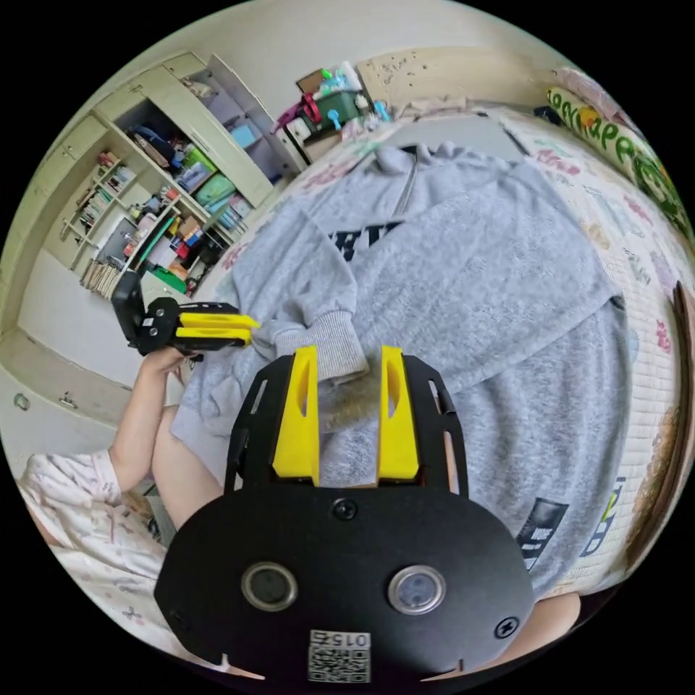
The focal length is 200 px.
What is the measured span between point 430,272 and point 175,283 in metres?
2.36

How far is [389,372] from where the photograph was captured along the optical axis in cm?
10.0

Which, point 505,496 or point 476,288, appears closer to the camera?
point 505,496

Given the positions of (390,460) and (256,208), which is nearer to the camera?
(390,460)

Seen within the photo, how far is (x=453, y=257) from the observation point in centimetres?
17.7

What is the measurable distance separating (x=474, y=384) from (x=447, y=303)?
0.07 m

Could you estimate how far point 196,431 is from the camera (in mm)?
255

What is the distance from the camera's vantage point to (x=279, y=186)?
6.395ft

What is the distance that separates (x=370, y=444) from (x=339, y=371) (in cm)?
6.4

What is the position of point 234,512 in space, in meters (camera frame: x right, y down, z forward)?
(-0.030, 0.044, 0.041)

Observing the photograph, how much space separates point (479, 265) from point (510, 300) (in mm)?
46

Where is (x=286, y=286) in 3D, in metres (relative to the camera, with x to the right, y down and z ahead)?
(-0.083, -0.094, 0.276)

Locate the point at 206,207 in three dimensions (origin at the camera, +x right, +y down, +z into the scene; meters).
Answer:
(-1.397, -1.462, 1.472)

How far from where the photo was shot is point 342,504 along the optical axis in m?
0.05

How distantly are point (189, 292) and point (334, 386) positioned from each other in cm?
258.9

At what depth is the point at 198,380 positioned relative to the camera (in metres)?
0.30

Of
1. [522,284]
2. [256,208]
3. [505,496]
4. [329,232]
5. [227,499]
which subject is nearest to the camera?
[227,499]

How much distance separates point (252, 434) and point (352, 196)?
423mm

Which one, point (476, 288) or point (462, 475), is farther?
point (476, 288)

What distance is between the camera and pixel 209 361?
0.985ft

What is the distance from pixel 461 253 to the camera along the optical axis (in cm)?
17.5

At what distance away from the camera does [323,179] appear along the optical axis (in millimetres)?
515

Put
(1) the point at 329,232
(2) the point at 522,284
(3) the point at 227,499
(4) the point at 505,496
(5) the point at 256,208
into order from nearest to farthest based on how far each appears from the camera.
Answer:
(3) the point at 227,499, (4) the point at 505,496, (2) the point at 522,284, (1) the point at 329,232, (5) the point at 256,208
